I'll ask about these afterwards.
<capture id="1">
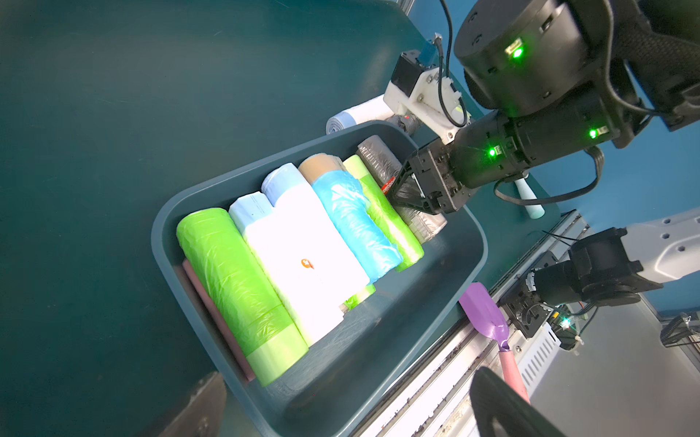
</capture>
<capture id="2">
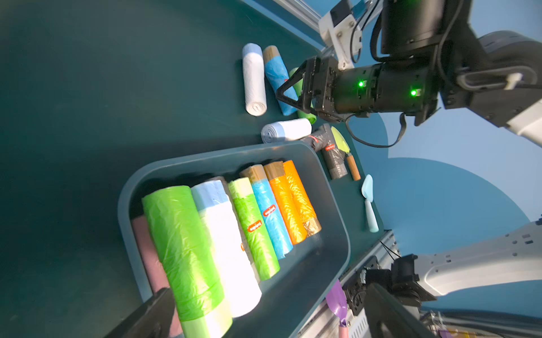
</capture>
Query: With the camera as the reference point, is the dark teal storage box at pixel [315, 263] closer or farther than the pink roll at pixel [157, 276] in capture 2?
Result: farther
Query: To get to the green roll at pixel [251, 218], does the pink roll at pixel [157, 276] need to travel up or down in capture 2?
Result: up
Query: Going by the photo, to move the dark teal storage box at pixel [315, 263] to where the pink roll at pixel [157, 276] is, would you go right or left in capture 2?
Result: left
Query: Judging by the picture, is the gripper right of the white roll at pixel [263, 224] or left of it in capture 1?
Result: right
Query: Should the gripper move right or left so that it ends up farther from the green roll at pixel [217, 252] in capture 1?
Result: right
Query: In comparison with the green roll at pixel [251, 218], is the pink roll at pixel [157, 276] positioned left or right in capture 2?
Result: left
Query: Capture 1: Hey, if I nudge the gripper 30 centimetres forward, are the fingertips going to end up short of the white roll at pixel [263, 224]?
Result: No
